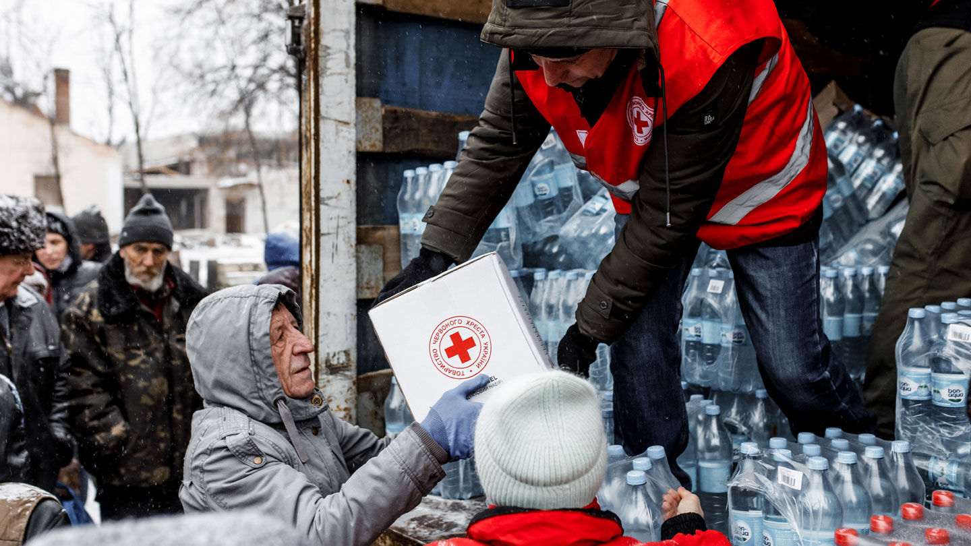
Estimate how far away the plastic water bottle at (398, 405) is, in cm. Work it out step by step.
Edges: (392, 376), (412, 422)
Actual span ≈ 23.8 cm
Span in pixels = √((412 - 392)² + (422 - 376)²) = 50 px
Focal length ≈ 810 px
Distance = focal length × actual span / span in pixels = 810 × 23.8 / 50 = 385.6 cm
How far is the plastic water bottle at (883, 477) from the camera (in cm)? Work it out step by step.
Edges: (870, 445), (889, 516)
Actual span ≈ 22.0 cm
Span in pixels = √((889 - 870)² + (516 - 445)²) = 73 px
Distance = focal length × actual span / span in pixels = 810 × 22.0 / 73 = 244.1 cm
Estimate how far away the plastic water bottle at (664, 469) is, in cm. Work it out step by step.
Edges: (651, 445), (672, 489)
Actual span ≈ 15.3 cm
Span in pixels = √((672 - 651)² + (489 - 445)²) = 49 px
Distance = focal length × actual span / span in pixels = 810 × 15.3 / 49 = 252.9 cm
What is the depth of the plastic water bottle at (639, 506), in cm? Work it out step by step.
Edges: (629, 470), (652, 541)
Actual span ≈ 22.7 cm
Span in pixels = √((652 - 629)² + (541 - 470)²) = 75 px
Distance = focal length × actual span / span in pixels = 810 × 22.7 / 75 = 245.2 cm
